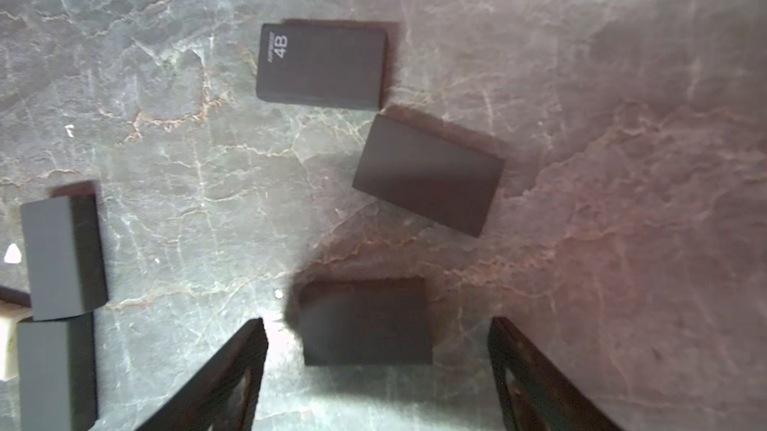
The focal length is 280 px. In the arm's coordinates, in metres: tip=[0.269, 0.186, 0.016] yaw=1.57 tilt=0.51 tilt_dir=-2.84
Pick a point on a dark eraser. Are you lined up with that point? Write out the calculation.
Dark eraser: at (364, 323)
Where the gripper would land: (378, 338)
Gap right in the image ≈ -0.005 m
Gap up in the image ≈ 0.005 m
Image right, in the arm's axes = (cos(yaw), sin(yaw)) = (cos(1.57), sin(1.57)) = (0.001, 1.000)
Image up, in the arm's axes = (-sin(yaw), cos(yaw)) = (-1.000, 0.001)
Move = gap right * image right + gap up * image up = -0.005 * (0.001, 1.000) + 0.005 * (-1.000, 0.001) = (-0.005, -0.005) m
Target = tip + move = (0.269, 0.186) + (-0.005, -0.005) = (0.264, 0.181) m
Distance to move = sqrt((-0.005)^2 + (-0.005)^2) = 0.007 m
Lined up (within 0.02 m)? 0.007 < 0.02, so yes
